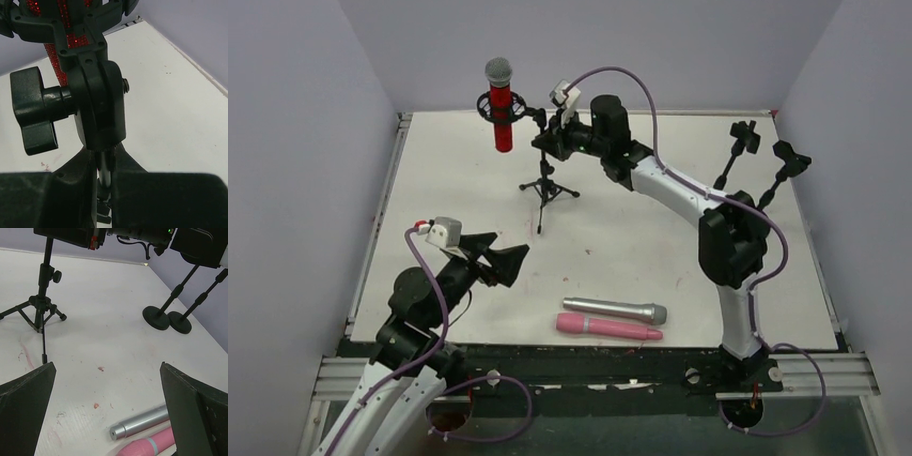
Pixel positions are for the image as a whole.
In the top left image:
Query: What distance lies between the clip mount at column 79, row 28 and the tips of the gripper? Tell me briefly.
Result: About 0.086 m.
